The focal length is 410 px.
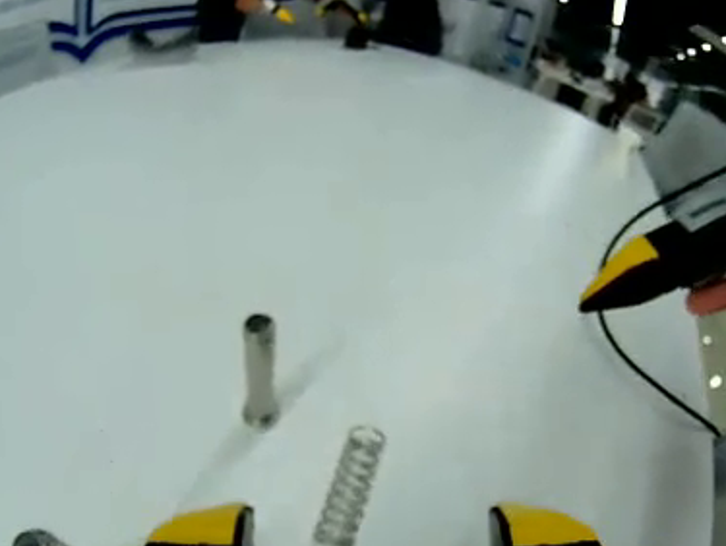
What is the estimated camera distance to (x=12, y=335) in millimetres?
168

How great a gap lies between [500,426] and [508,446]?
1.2 cm

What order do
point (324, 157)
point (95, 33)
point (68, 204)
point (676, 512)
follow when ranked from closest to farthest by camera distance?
1. point (676, 512)
2. point (68, 204)
3. point (324, 157)
4. point (95, 33)

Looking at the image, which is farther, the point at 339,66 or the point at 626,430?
the point at 339,66

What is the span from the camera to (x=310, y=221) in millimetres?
305

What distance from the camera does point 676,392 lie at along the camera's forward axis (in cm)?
23.3

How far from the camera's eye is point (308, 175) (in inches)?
14.47

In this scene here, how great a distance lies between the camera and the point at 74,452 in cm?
13.3

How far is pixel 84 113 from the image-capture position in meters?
0.449

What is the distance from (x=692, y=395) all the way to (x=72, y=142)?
65.2 cm

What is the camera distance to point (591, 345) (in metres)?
0.254

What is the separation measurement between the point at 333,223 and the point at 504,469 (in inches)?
8.20

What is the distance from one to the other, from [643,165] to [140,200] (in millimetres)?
1125

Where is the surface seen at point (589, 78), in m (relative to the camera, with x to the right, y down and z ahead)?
(2.964, -2.672, 4.432)

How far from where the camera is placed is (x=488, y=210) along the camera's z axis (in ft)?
1.259

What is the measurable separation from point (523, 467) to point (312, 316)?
13.8cm

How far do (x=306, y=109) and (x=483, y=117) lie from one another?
36.2 cm

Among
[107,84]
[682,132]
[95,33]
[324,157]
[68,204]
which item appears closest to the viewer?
[68,204]

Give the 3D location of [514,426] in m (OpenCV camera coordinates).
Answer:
(0.078, 0.077, 0.190)

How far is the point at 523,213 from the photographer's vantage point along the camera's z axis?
0.398m

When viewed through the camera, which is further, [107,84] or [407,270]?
[107,84]

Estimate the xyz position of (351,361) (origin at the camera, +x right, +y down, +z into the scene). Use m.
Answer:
(-0.006, 0.045, 0.206)

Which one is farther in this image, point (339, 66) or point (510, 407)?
point (339, 66)
